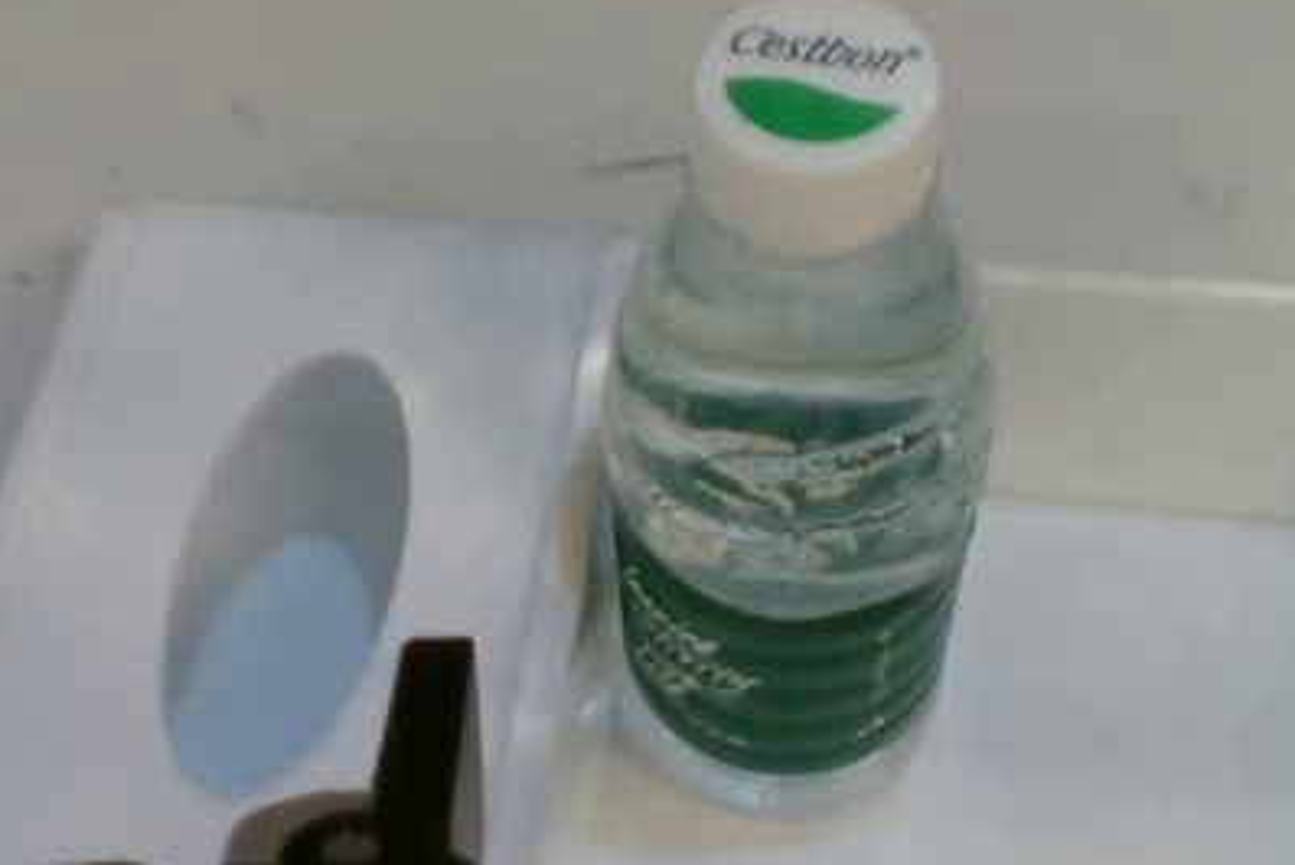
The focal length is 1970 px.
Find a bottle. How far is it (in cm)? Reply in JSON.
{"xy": [800, 373], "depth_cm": 27.3}
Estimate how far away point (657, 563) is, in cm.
31.3
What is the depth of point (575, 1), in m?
0.53
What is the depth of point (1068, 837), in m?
0.38
